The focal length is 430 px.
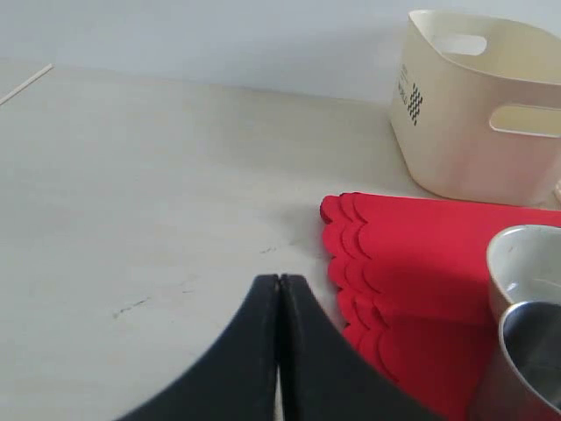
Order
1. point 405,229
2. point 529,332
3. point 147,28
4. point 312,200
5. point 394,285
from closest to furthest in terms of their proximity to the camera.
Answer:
point 529,332 < point 394,285 < point 405,229 < point 312,200 < point 147,28

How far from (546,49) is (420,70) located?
0.187m

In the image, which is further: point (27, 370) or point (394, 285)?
point (394, 285)

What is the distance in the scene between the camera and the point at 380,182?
1.600ft

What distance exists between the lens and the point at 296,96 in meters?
0.658

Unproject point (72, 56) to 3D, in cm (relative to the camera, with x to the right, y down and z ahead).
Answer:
(-31.2, -20.3, 65.9)

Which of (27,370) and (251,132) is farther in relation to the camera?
(251,132)

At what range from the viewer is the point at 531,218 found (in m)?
0.426

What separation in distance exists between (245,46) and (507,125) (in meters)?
0.373

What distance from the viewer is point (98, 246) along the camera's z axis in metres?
0.369

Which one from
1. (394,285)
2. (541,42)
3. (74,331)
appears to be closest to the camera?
(74,331)

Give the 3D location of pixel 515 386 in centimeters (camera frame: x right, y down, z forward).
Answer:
(11.7, 9.6, 21.4)

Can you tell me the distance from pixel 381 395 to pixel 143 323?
27.8 cm

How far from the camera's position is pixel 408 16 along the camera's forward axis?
1.777ft

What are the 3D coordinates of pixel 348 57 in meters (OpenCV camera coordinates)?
(0.101, -0.194, 0.631)

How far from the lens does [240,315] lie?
92 millimetres

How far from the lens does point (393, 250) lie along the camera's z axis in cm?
38.1

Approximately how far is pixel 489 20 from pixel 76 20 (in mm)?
572

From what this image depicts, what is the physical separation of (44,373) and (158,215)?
0.164 m

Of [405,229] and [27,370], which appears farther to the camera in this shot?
[405,229]

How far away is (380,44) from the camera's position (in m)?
0.617

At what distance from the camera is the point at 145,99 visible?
60.4 centimetres
